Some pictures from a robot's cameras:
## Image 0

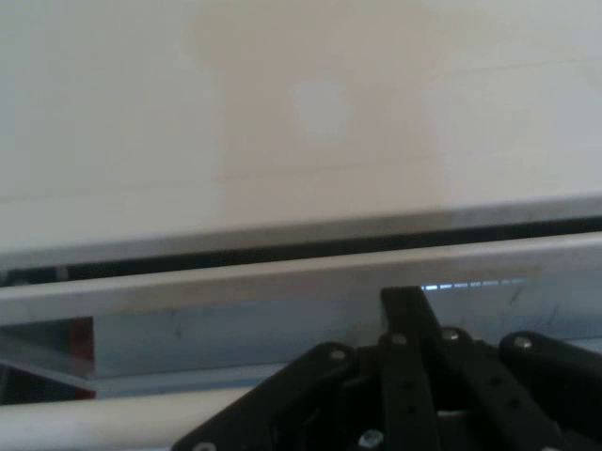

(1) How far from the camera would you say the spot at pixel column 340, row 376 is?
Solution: About 0.125 metres.
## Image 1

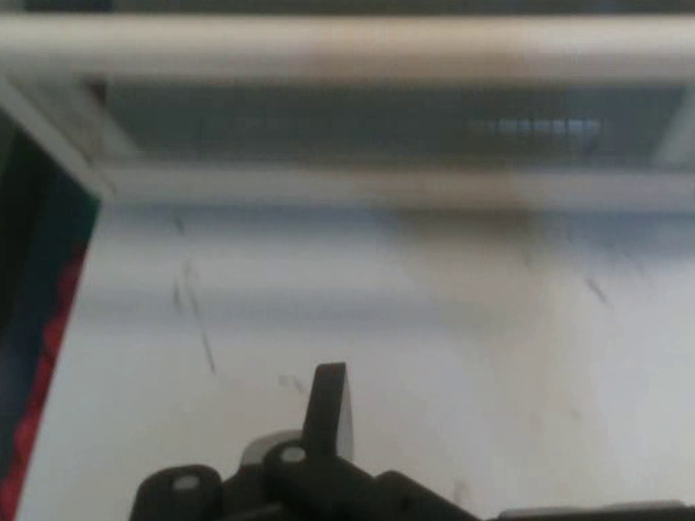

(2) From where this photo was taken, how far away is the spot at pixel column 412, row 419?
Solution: Around 0.545 metres.
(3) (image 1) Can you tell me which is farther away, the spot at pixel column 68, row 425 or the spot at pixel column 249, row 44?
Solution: Looks like the spot at pixel column 68, row 425.
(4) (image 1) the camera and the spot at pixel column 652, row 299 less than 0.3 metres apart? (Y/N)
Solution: N
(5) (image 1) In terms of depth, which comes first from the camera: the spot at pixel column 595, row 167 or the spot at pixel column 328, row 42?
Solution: The spot at pixel column 328, row 42 is nearer.
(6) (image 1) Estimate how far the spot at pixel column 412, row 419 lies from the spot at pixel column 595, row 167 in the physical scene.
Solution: Estimated: 0.206 metres.
